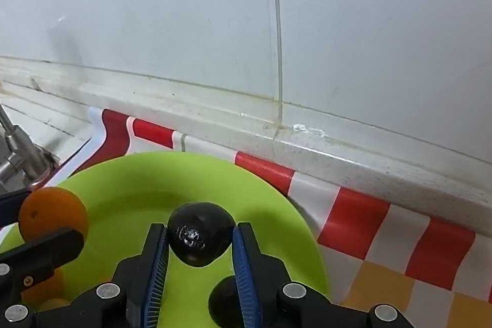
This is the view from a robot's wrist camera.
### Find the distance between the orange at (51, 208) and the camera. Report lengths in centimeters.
14.6

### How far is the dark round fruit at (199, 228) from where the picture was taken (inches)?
4.4

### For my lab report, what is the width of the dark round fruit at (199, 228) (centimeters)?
2.5

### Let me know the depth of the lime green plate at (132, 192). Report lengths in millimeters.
217

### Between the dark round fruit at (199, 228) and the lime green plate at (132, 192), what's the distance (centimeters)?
11.7

